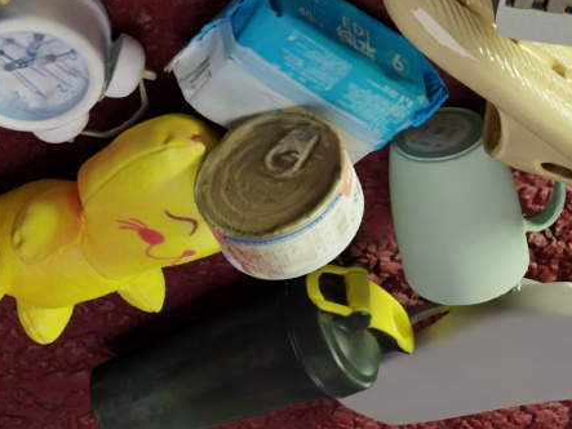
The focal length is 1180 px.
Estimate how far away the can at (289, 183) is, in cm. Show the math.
Edge pixels: (280, 109), (280, 280)
Physical span ≈ 9.3 cm
Span in pixels = 280 - 109 = 171 px
Depth = focal length * physical span / span in pixels = 1180 * 9.3 / 171 = 64.2 cm
